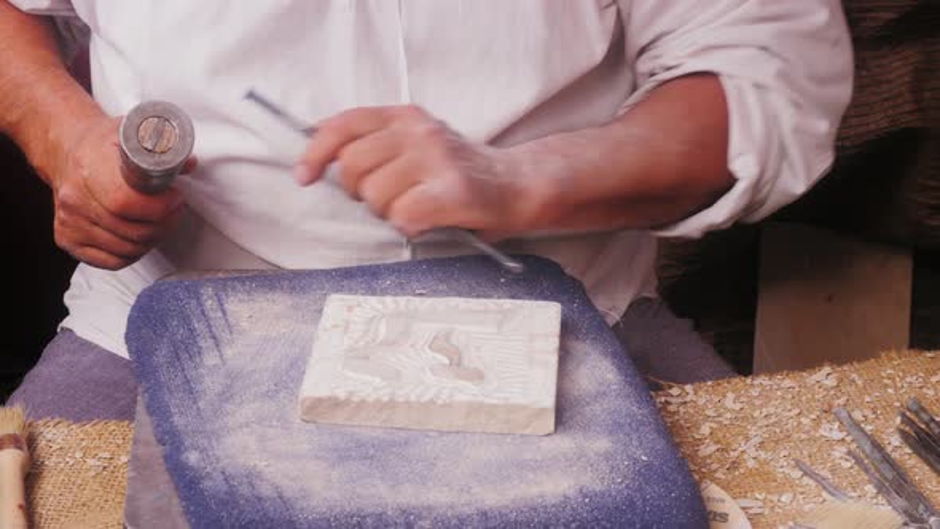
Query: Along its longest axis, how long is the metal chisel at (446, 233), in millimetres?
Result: 204 mm
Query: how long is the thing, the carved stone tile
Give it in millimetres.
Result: 140 mm
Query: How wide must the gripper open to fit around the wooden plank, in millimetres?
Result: 139 mm
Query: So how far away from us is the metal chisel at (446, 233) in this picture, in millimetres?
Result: 1179 mm
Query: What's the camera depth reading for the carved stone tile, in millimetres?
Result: 1039 mm
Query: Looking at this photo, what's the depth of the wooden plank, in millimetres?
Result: 1639 mm
